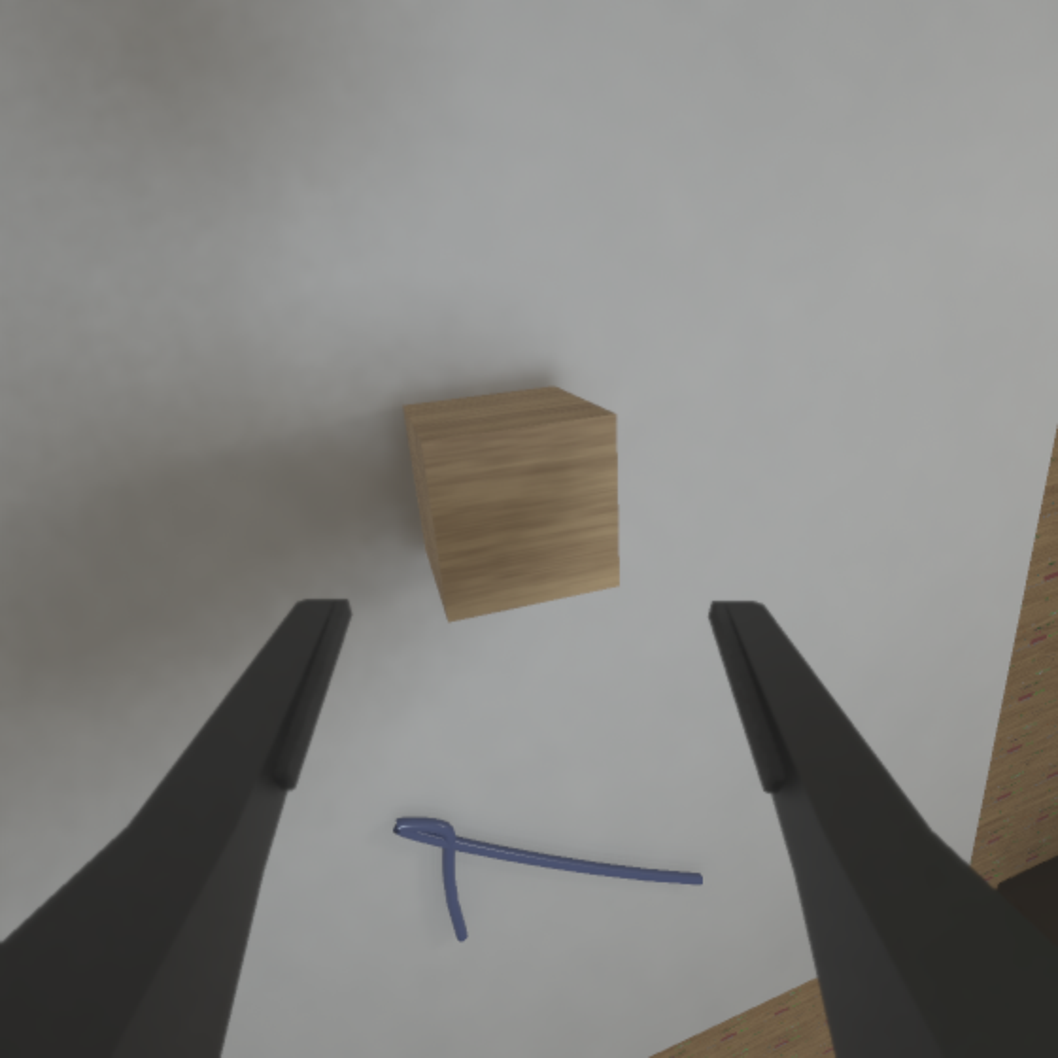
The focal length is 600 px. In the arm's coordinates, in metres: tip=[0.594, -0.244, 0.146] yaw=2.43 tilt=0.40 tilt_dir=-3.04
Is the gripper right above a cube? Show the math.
Cube: pixel (516, 497)
Where the gripper would land: (461, 489)
Error right in the image ≈ 0.017 m
Error up in the image ≈ -0.004 m
Image right, in the arm's axes = (cos(yaw), sin(yaw)) = (cos(2.43), sin(2.43)) = (-0.757, 0.653)
Image up, in the arm's axes = (-sin(yaw), cos(yaw)) = (-0.653, -0.757)
Move = error right × image right + error up × image up = 0.017 × (-0.757, 0.653) + (-0.004) × (-0.653, -0.757) = (-0.010, 0.014) m
Goal = tip + move = (0.594, -0.244) + (-0.010, 0.014) = (0.584, -0.230) m
Length of the move = √((-0.010)² + 0.014²) = 0.017 m
Lined up (within 0.02 m)? 0.017 < 0.02, so yes
